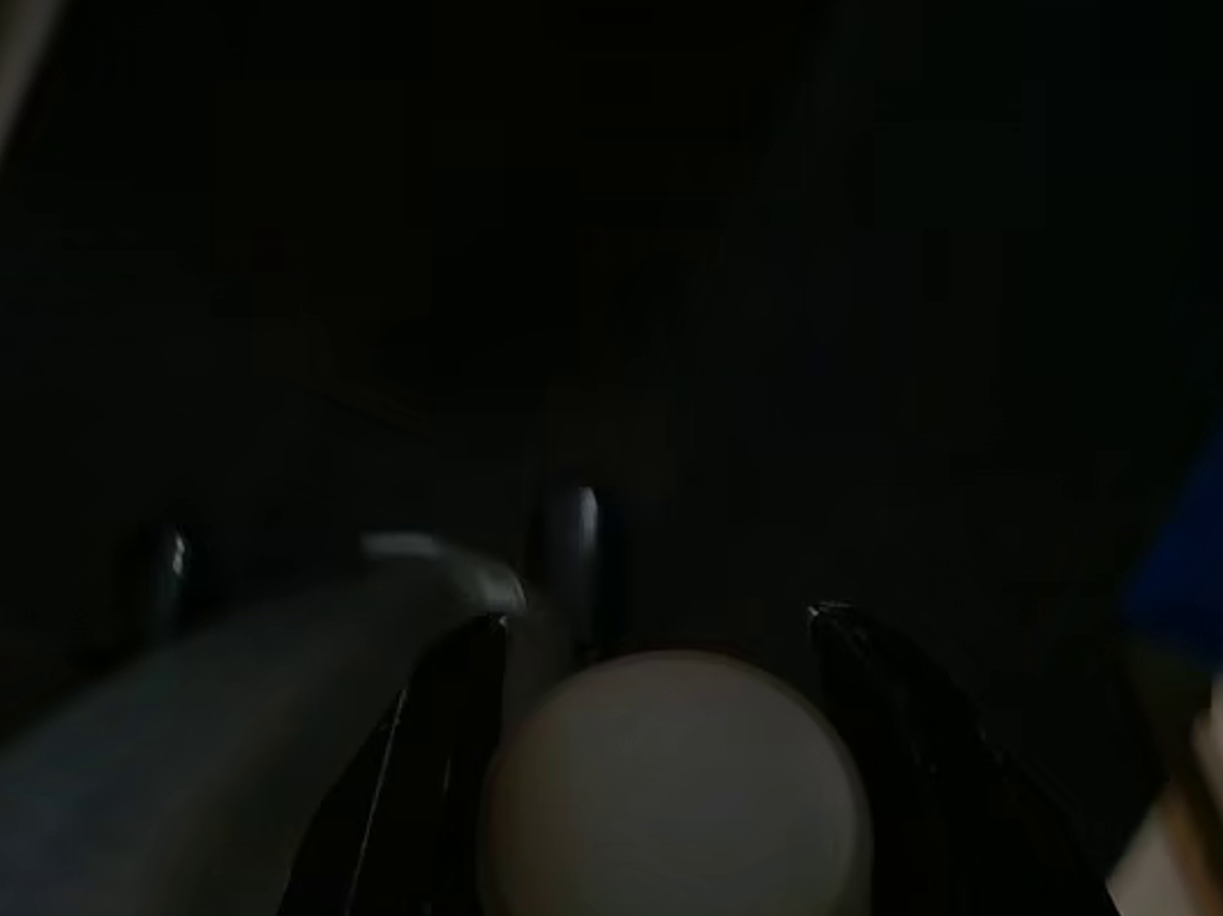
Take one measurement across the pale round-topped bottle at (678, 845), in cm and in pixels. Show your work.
Physical span ≈ 3.4 cm
Edges: (483, 845), (871, 845)
Span in the image = 871 - 483 = 388 px
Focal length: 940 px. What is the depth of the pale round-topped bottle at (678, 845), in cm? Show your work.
Depth = focal length · physical span / span in the image = 940 · 3.4 / 388 = 8.2 cm
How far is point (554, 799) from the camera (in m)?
0.082
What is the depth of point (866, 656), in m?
0.095
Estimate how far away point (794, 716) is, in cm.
8.8
